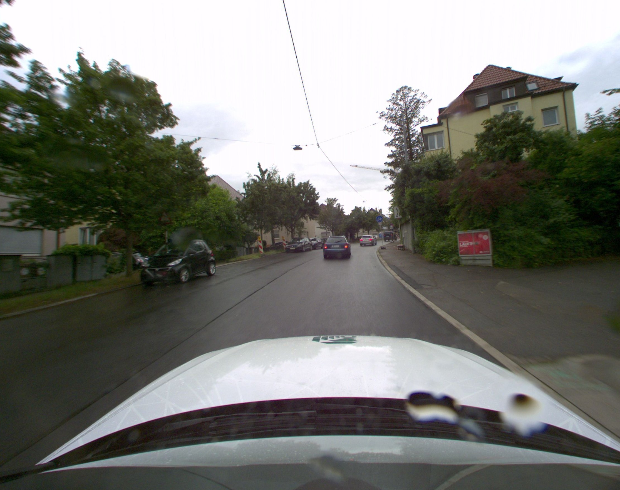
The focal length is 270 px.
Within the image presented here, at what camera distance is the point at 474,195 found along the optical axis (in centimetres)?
908

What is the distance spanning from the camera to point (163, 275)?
9.63 metres

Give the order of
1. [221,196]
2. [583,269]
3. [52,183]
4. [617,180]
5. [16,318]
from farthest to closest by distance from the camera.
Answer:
[221,196], [617,180], [52,183], [583,269], [16,318]

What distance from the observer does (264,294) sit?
279 inches

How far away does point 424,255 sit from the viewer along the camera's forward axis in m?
13.5

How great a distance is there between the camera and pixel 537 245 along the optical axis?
918 centimetres

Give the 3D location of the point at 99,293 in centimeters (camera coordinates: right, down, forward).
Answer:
(-622, 141, 862)

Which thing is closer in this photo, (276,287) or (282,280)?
(276,287)

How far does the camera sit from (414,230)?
17193 millimetres

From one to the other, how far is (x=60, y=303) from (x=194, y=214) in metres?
14.0

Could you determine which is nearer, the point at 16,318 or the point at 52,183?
the point at 16,318

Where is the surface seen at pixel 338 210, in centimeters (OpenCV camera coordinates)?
(508, -599, 4637)

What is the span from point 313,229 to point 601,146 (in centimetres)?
4427

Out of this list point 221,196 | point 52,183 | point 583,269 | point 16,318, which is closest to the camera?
point 16,318

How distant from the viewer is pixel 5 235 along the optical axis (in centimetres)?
1479

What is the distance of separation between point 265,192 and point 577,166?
2035 cm

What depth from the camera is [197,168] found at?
11386 millimetres

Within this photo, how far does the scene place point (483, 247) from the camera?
9621 mm

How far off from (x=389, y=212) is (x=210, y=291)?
61.8ft

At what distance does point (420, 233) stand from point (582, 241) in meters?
6.63

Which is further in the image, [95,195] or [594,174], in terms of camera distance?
[594,174]

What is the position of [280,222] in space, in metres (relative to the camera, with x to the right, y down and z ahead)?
(-3.54, -2.75, 33.70)

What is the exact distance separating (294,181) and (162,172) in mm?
21602
